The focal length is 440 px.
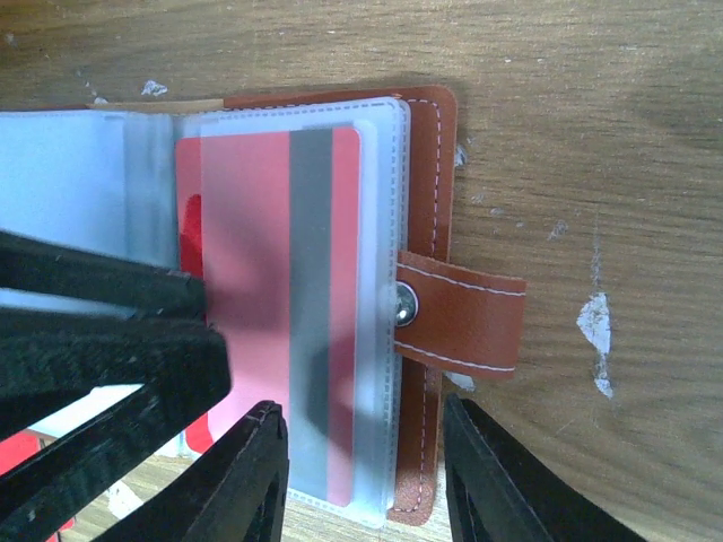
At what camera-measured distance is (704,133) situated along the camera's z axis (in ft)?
0.28

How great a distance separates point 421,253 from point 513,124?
0.03 metres

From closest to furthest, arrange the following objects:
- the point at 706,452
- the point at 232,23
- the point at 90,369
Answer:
the point at 90,369 < the point at 706,452 < the point at 232,23

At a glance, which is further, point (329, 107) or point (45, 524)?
point (329, 107)

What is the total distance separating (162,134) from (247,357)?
0.06 m

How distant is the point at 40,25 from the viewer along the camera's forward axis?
0.432 ft

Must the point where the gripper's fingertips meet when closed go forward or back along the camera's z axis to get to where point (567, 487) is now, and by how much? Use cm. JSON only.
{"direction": "back", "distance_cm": 3.8}

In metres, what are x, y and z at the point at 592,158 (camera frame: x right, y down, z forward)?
(0.048, -0.024, 0.091)

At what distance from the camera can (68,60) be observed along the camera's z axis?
130 millimetres

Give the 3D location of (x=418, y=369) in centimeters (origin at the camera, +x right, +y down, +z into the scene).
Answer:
(1.3, 2.2, 10.2)

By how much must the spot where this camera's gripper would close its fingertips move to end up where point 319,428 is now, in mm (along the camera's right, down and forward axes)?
(-11, 3, 7)

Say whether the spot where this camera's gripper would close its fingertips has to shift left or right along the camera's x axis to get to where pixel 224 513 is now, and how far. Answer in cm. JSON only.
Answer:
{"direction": "left", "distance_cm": 1.9}

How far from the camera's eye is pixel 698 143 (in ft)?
0.28

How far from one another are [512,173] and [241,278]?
0.07 m

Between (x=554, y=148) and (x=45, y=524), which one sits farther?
(x=554, y=148)

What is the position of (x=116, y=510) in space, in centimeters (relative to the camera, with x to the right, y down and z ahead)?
(-8.2, 7.9, 14.5)

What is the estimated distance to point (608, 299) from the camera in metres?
0.09

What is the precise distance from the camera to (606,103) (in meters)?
0.09

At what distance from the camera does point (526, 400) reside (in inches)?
3.97

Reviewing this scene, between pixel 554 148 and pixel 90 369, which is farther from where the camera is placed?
pixel 554 148

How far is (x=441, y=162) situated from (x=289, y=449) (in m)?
0.08

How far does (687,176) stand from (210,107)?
11.2 cm

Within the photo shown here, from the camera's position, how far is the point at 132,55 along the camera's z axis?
0.12m

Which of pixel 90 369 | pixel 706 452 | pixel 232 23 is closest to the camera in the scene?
pixel 90 369

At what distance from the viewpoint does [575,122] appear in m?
0.09

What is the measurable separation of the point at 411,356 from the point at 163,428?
0.165ft

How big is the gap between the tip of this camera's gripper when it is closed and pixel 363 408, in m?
0.004
